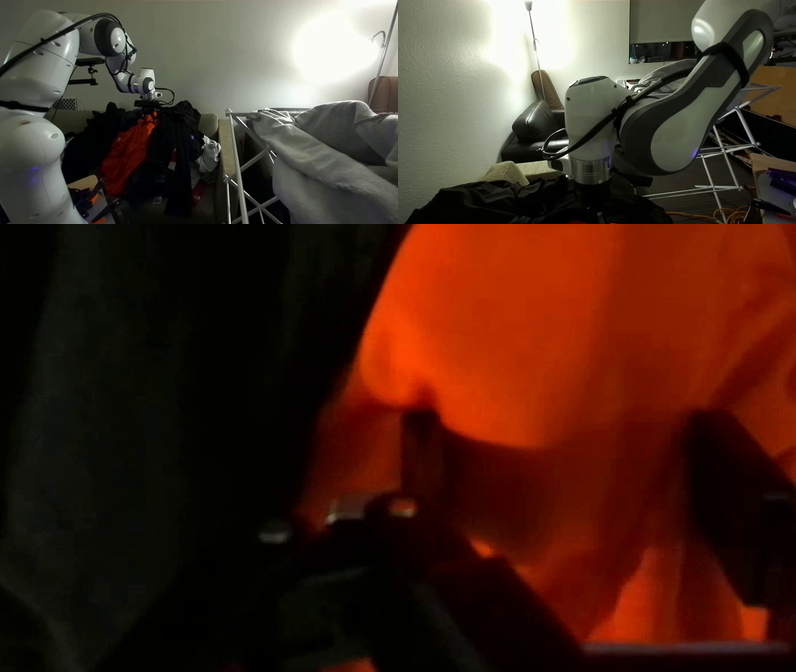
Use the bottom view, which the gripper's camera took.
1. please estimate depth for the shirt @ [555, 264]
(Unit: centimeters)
The camera is 14.8 cm from the shirt @ [555, 264].
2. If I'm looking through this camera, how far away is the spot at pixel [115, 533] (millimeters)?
Close to 158 mm.
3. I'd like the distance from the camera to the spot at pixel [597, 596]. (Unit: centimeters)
Maybe 16.7 cm.
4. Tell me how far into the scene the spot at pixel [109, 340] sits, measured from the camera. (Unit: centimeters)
15.3 cm, roughly.
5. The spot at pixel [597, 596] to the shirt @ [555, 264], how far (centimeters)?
Around 6.7 cm.
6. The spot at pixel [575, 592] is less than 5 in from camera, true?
no
